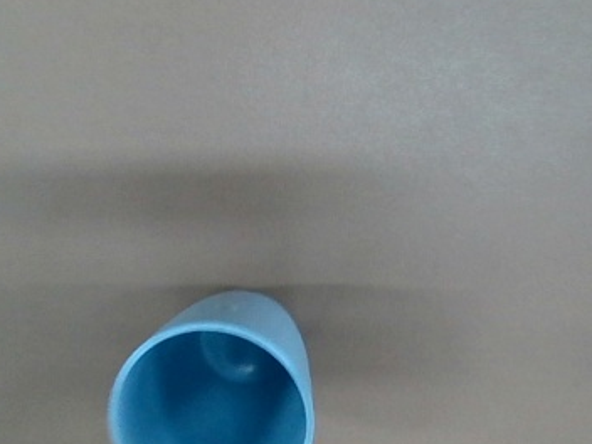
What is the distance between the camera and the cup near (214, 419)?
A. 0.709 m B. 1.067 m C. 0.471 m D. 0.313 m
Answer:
D
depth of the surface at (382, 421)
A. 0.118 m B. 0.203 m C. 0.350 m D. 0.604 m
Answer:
C
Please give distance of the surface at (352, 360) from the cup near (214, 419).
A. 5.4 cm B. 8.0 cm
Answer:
B
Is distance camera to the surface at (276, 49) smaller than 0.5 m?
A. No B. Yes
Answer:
B
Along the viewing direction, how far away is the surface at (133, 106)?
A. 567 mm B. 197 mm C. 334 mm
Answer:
C
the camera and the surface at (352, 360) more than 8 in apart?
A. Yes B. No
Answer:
A
